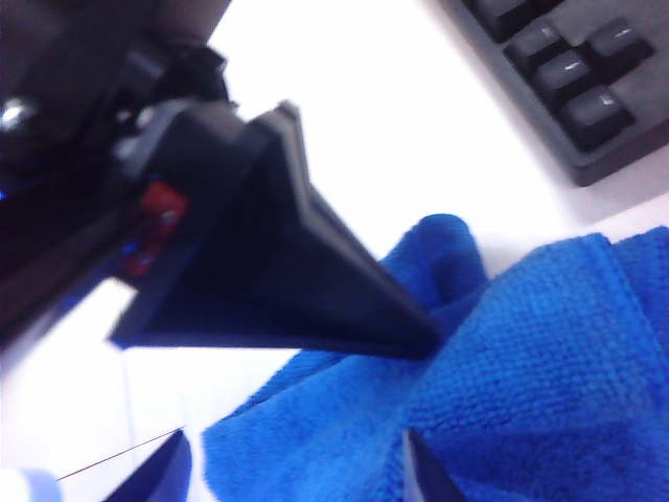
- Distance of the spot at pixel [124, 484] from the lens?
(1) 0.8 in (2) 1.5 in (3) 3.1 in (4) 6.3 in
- (3) 3.1 in
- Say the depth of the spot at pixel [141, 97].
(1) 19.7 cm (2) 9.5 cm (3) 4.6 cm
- (2) 9.5 cm
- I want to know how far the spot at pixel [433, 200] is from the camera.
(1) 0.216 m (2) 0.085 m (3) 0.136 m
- (1) 0.216 m
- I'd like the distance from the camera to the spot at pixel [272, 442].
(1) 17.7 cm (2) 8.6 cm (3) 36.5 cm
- (1) 17.7 cm
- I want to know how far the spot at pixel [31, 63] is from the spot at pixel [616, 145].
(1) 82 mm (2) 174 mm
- (2) 174 mm
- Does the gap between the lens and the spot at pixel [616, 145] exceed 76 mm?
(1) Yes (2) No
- (1) Yes
